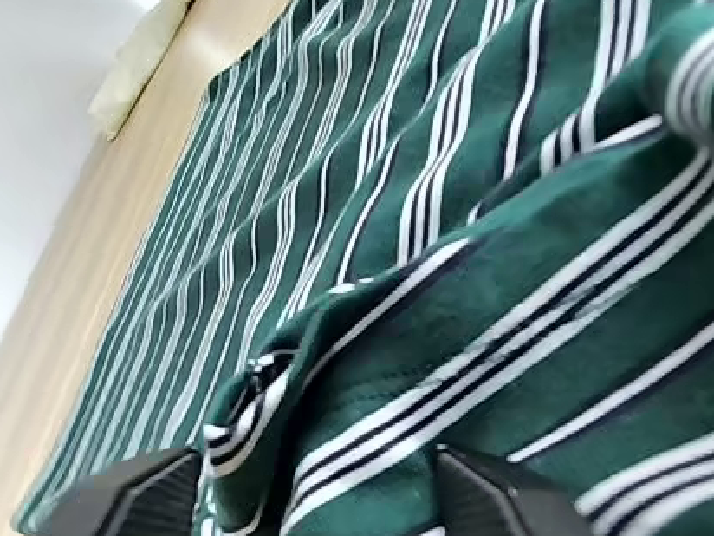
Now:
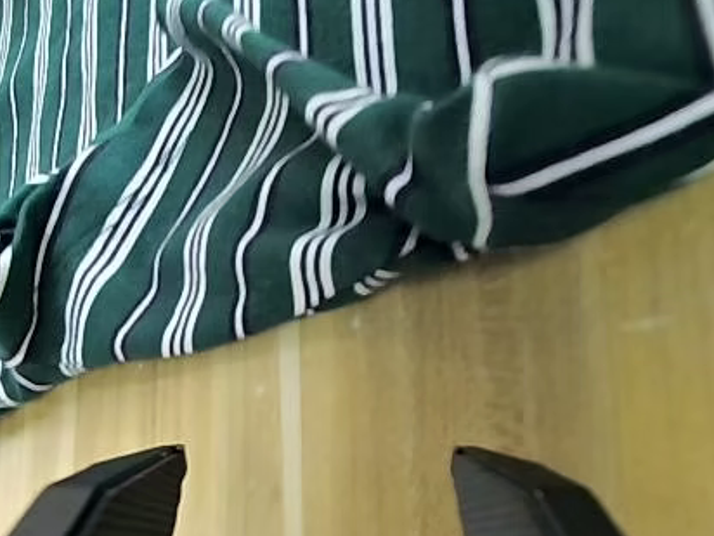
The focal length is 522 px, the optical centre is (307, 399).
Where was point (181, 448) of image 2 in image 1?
moved
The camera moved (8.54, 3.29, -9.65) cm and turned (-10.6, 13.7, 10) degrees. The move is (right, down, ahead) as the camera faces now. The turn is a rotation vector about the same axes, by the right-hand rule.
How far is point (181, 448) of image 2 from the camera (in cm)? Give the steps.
Same point in image 1: it moved, so can't triangulate
Depth ≈ 9.9 cm
